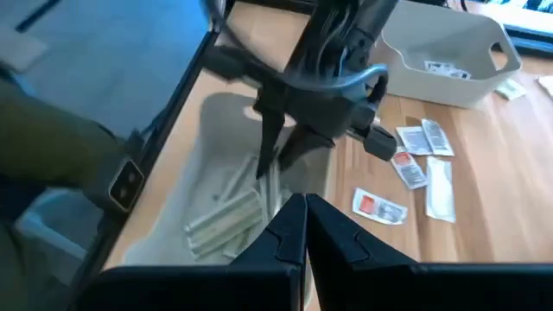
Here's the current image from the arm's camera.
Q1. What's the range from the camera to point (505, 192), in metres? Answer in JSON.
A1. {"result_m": 0.362}

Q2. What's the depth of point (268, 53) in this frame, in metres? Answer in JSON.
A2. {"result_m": 0.462}

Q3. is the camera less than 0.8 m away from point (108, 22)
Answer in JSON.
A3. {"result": false}

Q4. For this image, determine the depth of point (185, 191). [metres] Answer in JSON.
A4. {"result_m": 0.303}

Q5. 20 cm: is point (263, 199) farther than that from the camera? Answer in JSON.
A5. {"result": true}

